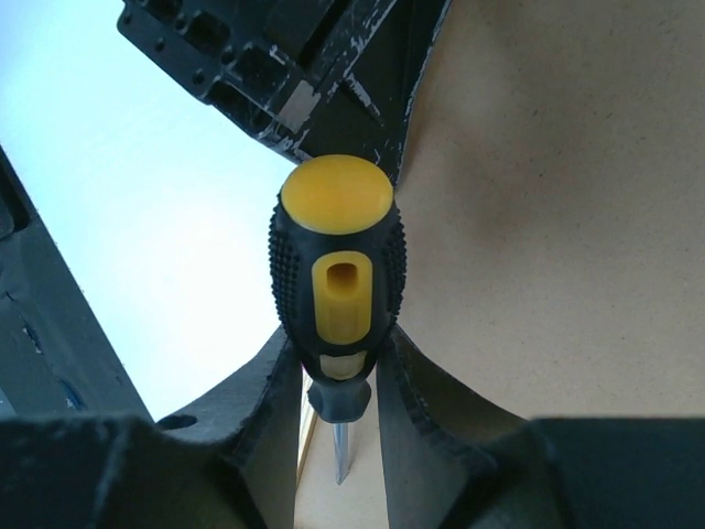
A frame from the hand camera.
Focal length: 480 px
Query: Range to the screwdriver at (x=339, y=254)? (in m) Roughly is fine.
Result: Approximately 0.09 metres.
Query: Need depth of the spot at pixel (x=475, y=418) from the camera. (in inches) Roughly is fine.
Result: Approximately 3 inches.
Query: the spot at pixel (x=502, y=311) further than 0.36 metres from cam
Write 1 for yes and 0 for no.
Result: 0
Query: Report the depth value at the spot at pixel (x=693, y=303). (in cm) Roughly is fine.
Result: Approximately 17 centimetres.
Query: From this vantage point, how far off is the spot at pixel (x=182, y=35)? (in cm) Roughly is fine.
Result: Approximately 10 centimetres.
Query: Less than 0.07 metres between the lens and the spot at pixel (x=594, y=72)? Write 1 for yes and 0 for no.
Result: 0
